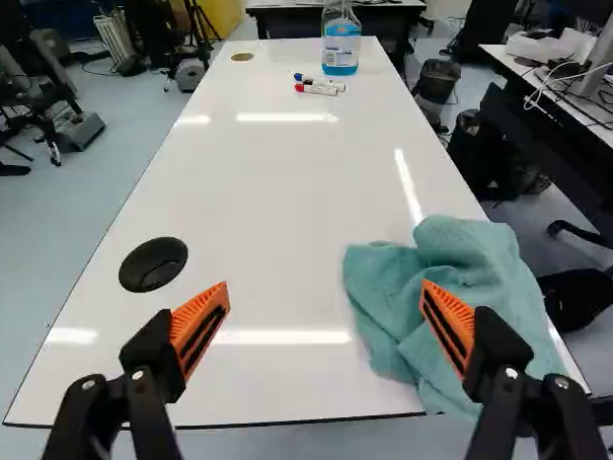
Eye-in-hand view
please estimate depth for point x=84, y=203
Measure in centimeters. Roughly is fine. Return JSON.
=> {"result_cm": 157}
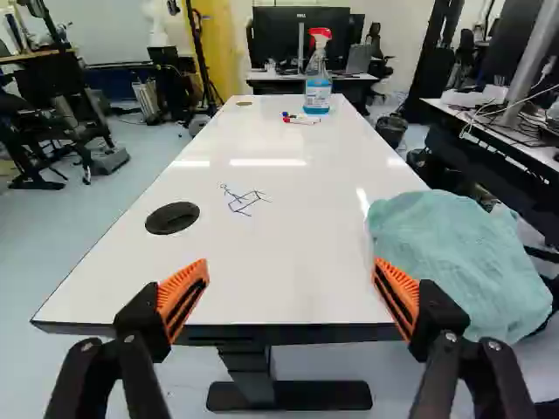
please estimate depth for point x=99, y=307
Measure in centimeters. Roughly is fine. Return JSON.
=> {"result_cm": 24}
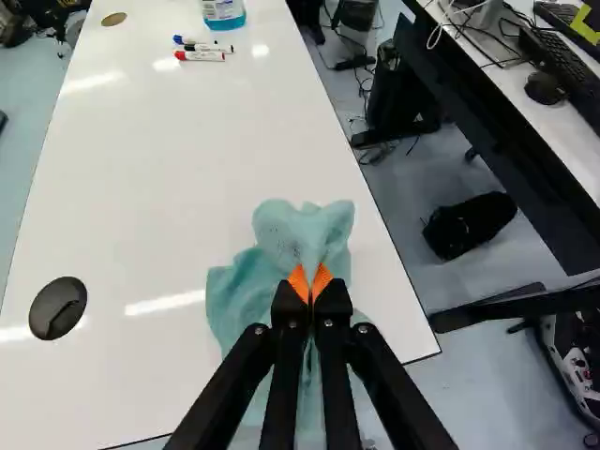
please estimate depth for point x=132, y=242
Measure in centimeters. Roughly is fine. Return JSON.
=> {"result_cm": 35}
